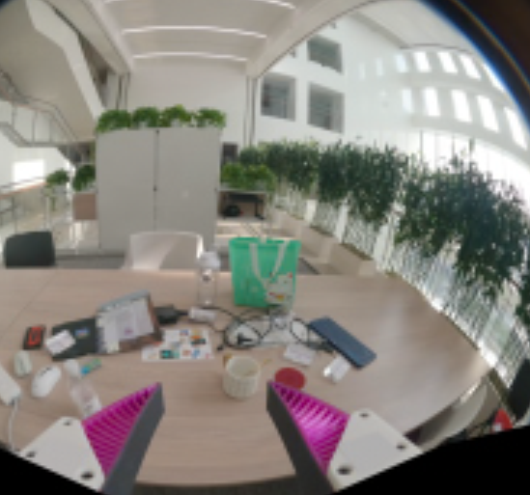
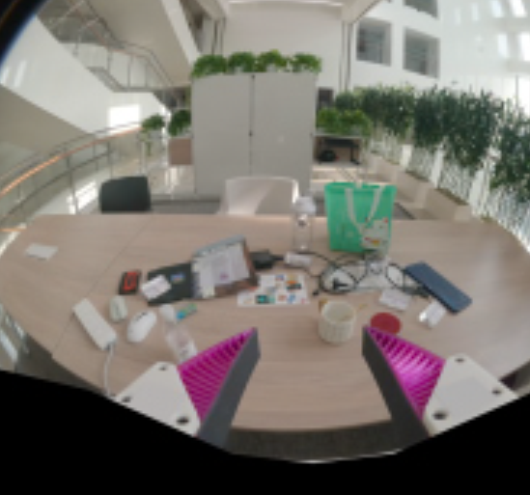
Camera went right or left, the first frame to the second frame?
left
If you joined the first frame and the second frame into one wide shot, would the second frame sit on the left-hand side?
yes
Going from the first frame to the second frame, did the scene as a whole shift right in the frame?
yes
